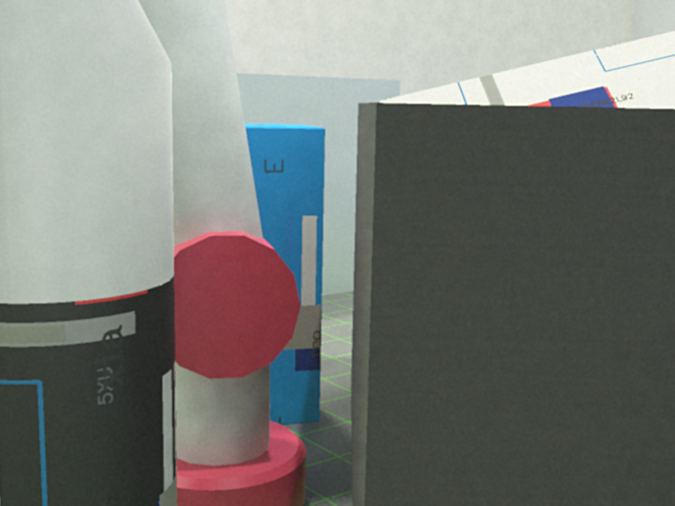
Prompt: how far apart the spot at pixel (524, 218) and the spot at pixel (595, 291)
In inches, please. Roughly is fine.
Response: Approx. 1 inch

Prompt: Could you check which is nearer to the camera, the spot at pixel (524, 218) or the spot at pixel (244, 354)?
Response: The spot at pixel (524, 218)

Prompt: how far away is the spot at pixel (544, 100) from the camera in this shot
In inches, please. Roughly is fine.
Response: Approx. 19 inches

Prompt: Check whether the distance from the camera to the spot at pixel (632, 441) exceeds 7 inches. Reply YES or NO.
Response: YES

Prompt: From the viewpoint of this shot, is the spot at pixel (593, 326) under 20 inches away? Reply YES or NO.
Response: YES

